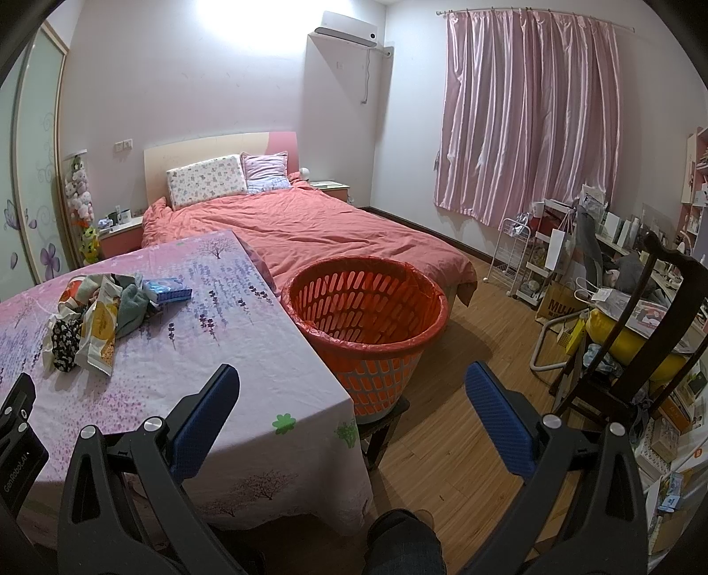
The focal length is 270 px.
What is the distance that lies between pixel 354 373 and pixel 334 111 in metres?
2.900

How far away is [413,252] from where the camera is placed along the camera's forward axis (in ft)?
3.910

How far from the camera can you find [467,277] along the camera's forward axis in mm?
1257

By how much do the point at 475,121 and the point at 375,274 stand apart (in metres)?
2.245

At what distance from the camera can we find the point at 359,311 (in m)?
0.588

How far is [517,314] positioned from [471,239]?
1.038m

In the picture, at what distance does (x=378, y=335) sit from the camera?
59.5cm

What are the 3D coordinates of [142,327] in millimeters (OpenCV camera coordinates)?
(-302, 55, 302)

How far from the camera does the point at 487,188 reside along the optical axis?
208.5 cm

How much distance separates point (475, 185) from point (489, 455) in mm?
2190

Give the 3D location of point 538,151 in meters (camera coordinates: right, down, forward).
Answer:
(1.494, -1.110, 1.618)

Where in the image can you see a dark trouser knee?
(405,544)

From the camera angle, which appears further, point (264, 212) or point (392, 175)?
point (392, 175)

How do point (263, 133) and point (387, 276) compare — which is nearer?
point (387, 276)

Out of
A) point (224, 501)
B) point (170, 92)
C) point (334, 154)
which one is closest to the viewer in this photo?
point (224, 501)

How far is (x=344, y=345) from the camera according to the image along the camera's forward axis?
0.332 m

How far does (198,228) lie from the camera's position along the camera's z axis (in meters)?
1.354

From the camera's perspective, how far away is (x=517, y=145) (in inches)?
68.34
